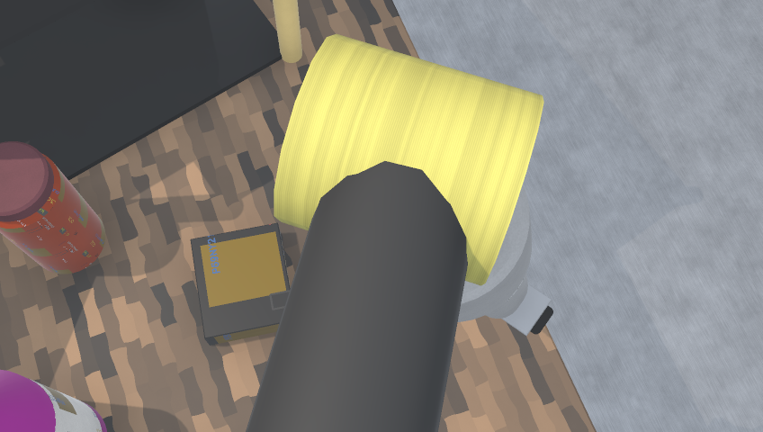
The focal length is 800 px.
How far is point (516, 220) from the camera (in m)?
0.317
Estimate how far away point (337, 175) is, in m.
0.230
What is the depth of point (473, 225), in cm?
22.9
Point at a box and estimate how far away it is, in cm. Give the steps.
Pixel: (240, 283)
Edge pixels: (232, 232), (251, 336)
Size in the image = sqrt((251 - 232)^2 + (336 - 232)^2) = 106 px
Physical size ≈ 8.7 cm
Distance = focal length * physical size / size in the image = 800 * 8.7 / 106 = 65.7 cm
